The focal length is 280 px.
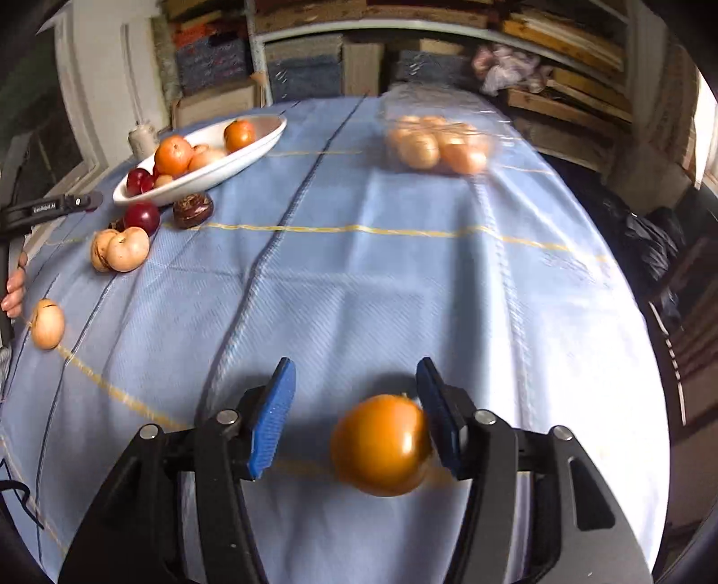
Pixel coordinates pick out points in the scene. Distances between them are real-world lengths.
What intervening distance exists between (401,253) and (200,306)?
0.137 metres

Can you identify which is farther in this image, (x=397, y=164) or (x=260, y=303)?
(x=397, y=164)

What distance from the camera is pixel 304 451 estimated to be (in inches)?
4.13

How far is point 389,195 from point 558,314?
0.164 metres

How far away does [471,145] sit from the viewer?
8.83 inches

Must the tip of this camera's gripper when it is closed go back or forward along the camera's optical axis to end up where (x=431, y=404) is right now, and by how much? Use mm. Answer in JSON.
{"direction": "back", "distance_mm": 36}

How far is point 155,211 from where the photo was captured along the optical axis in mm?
206

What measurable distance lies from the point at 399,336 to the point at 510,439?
0.084 meters

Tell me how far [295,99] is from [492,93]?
94.9 cm

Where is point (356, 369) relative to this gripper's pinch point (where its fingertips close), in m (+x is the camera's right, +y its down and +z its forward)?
(0.000, -0.001, 0.001)

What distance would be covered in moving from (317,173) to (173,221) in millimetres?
157

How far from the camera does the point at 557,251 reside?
175 millimetres

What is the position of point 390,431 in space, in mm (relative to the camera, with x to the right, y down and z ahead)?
(11, 44, 81)

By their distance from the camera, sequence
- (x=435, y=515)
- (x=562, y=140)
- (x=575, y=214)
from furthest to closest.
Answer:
(x=562, y=140), (x=575, y=214), (x=435, y=515)

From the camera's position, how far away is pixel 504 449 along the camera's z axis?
5.8 cm

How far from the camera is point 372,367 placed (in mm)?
130

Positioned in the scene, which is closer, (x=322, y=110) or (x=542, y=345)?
(x=542, y=345)

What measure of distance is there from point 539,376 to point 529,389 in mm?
10

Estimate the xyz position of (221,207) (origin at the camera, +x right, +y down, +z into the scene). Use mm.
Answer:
(-130, -85, 235)

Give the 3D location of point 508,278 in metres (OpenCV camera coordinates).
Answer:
(0.099, -0.011, 0.159)

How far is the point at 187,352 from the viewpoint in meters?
0.138

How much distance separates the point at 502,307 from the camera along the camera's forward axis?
0.475 ft

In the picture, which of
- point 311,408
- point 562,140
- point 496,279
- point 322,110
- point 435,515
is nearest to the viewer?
point 435,515

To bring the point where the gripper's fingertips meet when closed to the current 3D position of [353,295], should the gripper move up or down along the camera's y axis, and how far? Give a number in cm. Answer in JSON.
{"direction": "up", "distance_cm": 3.7}

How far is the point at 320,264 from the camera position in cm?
17.6

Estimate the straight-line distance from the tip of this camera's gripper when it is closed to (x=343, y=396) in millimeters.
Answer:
14

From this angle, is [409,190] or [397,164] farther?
[397,164]
